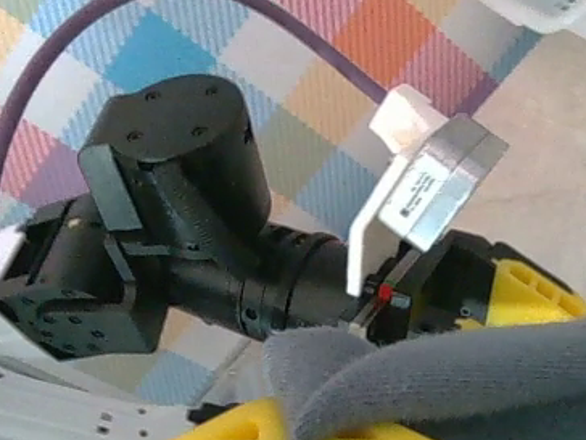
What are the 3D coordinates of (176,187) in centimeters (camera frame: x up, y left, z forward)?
(1.2, 4.4, 24.0)

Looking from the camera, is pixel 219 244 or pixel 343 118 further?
pixel 343 118

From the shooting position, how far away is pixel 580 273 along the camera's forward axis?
466mm

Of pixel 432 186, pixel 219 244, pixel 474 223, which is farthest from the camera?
pixel 474 223

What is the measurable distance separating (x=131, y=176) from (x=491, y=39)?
0.58 m

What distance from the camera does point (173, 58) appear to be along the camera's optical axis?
0.66 m

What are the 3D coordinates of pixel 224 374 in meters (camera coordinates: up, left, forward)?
(-0.203, 0.090, 0.838)

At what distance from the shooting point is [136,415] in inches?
18.74

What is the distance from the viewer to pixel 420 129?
23.0cm

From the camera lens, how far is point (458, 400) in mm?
89

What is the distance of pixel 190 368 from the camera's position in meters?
0.84

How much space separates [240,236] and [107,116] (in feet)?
0.24

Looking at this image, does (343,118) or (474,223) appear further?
(343,118)

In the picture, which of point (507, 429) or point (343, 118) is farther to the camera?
point (343, 118)

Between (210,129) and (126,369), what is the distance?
2.144ft

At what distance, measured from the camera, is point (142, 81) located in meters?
0.66

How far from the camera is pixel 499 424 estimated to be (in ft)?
0.35

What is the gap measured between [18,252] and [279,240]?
0.470ft

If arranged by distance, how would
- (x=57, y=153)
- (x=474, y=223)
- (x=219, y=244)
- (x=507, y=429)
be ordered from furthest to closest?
(x=57, y=153), (x=474, y=223), (x=219, y=244), (x=507, y=429)

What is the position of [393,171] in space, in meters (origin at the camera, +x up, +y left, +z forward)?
(0.018, -0.037, 0.231)

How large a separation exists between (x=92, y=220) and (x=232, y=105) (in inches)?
4.39

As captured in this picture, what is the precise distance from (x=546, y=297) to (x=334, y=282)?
92 mm

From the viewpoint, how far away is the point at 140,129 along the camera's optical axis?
0.25 m
